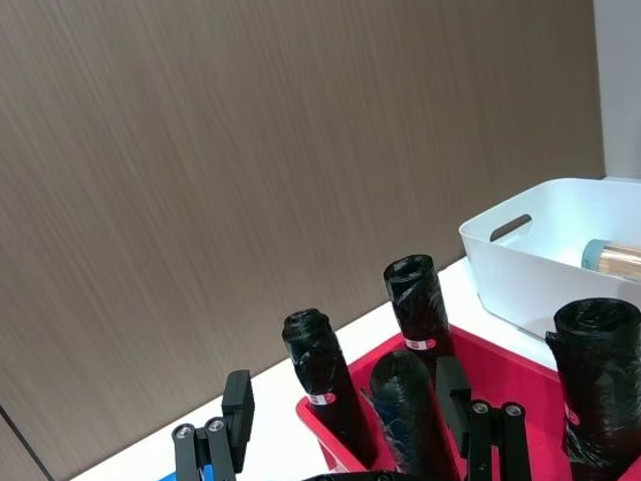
Q: Would you say point (639, 146) or point (620, 432) is farther from the camera?
A: point (639, 146)
Q: Would you say point (491, 423) or point (92, 468) is farther from the camera?
A: point (92, 468)
Q: how far point (175, 363) from point (503, 330)
A: 0.395 metres
Q: Compute the depth of point (89, 448) in camera coordinates.
A: 0.521 metres
Q: Calculate the distance from point (620, 432) to point (639, 146).
A: 0.679 metres
Q: Estimate the distance from the camera to point (175, 363).
A: 0.548 metres
Q: Report the point-to-point distance between point (92, 468) and point (491, 423).
A: 0.528 metres
